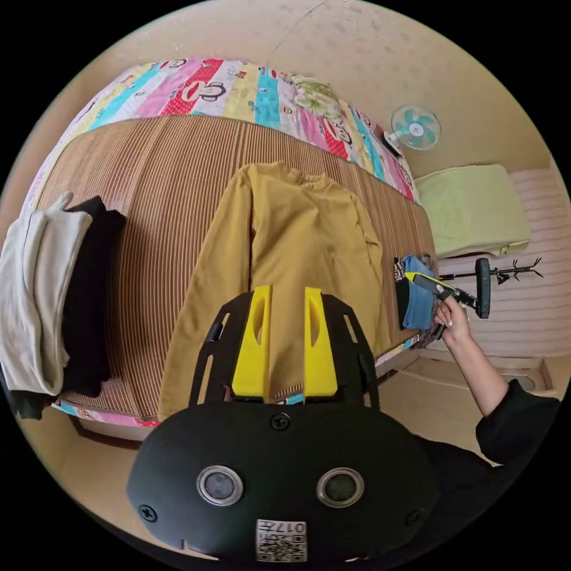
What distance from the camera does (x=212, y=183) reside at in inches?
14.73

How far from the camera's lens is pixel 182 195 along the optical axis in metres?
0.336

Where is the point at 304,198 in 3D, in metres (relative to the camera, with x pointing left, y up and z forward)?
(-0.052, 0.288, 0.477)

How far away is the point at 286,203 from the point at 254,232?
0.427ft

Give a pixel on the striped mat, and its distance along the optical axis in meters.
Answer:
(159,178), 0.305 meters

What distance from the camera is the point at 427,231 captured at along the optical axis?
3.185 feet

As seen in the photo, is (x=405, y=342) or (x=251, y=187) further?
(x=405, y=342)

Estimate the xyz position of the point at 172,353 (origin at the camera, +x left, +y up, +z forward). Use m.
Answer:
(0.273, -0.146, 0.322)

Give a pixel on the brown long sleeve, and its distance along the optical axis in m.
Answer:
[297,237], 0.461 m

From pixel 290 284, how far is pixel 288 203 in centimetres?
23.3

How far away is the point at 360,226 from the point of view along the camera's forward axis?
0.581m

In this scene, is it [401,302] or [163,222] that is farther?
[401,302]

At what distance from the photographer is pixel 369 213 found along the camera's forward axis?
0.652m

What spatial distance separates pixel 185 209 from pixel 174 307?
0.794 feet

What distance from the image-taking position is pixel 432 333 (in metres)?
0.838

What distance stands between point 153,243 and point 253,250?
252 mm

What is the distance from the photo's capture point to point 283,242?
44.7 cm

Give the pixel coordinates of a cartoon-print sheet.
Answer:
[226, 89]

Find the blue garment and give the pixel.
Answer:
(417, 292)

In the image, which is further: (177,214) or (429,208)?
(429,208)

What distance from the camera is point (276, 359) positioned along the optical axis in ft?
1.372
